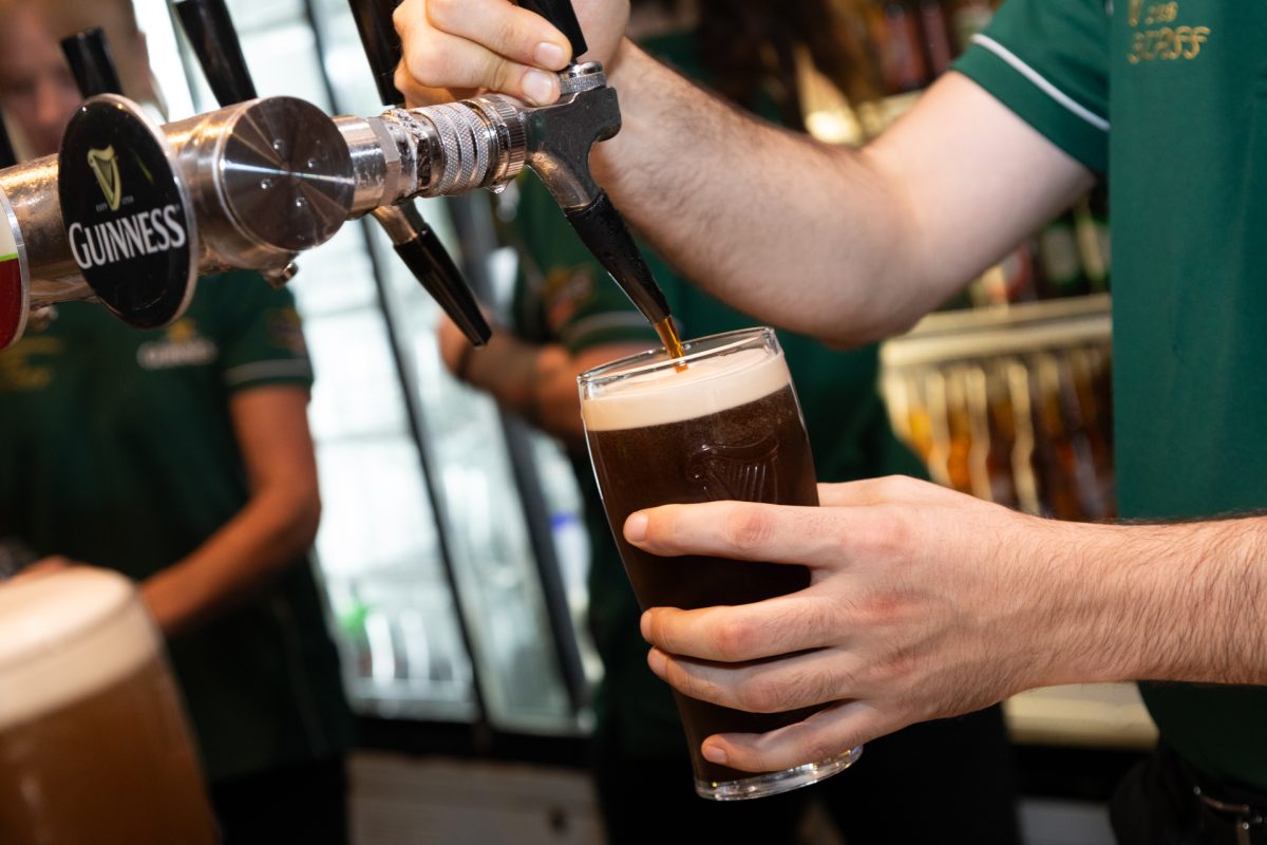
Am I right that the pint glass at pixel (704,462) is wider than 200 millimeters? no
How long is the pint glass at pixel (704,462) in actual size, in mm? 160
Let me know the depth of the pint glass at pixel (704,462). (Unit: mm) 665
